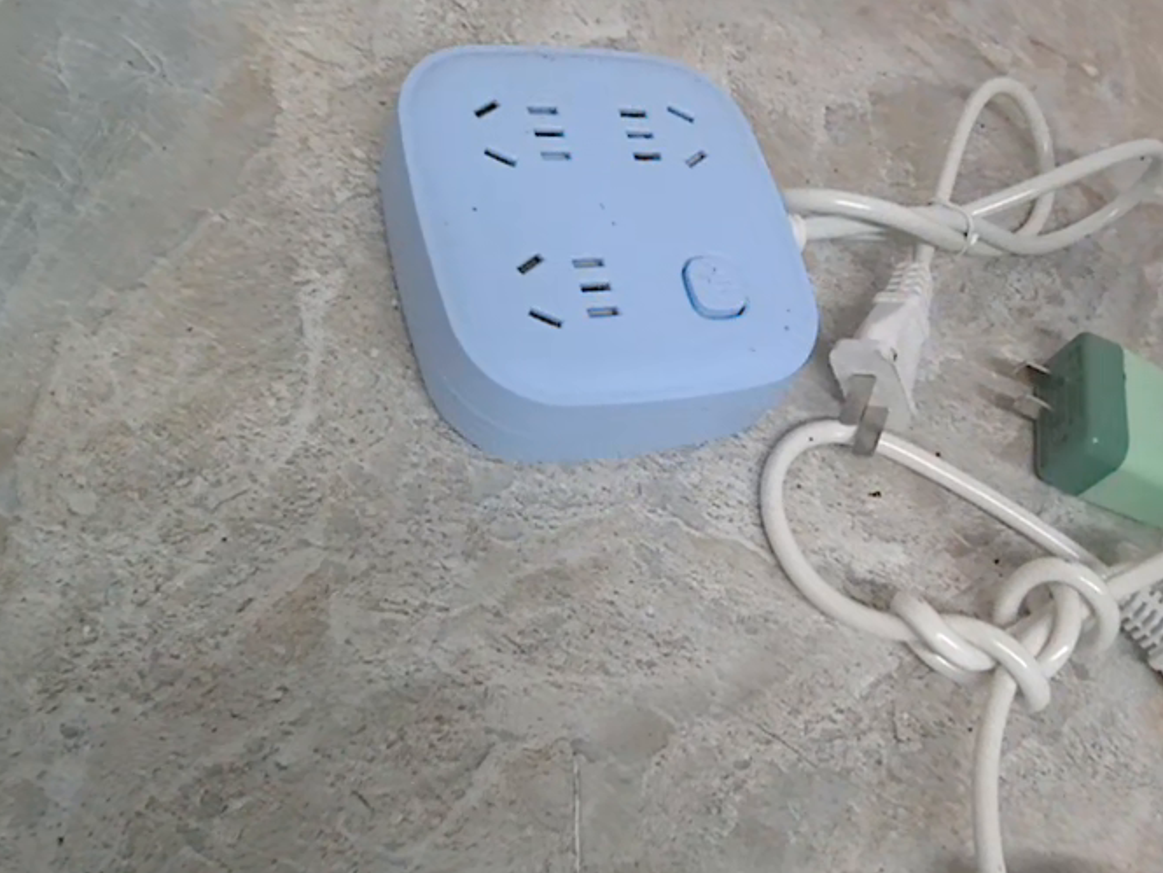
How far is the green plug at pixel (1114, 434) from me, looking through this camera?
0.335 m
What does the blue square power strip measure across?
0.100 m
From where this photo was taken, how far away is the blue square power strip?
0.278 m
